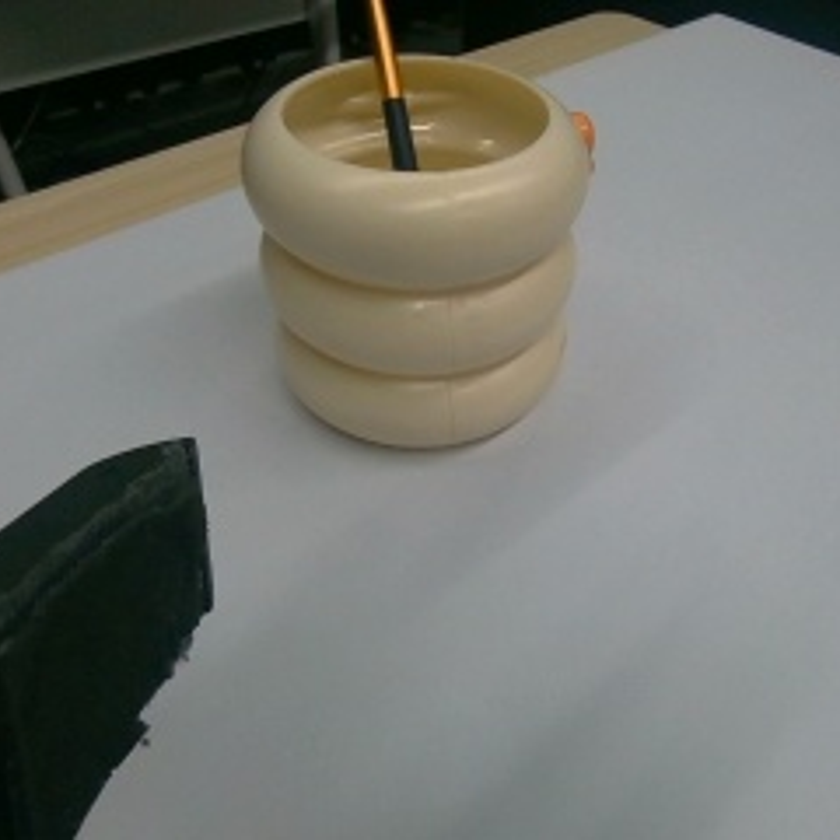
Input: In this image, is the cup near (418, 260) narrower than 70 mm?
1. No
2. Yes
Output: 1
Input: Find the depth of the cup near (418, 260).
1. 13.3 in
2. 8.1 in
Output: 2
